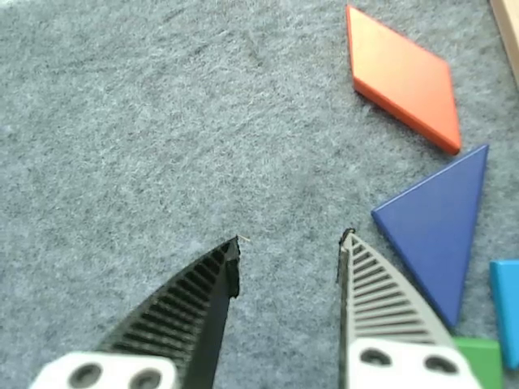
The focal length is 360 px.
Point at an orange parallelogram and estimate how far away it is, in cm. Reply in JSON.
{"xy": [404, 79], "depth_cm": 14.0}
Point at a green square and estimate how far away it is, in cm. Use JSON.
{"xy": [482, 352], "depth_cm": 11.7}
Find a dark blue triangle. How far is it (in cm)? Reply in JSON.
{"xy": [427, 222], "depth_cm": 12.8}
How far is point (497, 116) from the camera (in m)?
0.139
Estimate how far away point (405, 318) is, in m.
0.083
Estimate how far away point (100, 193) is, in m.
0.175
